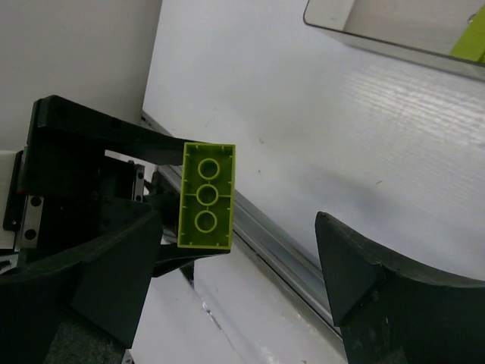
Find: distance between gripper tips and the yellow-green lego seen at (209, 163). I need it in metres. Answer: Approx. 0.049 m
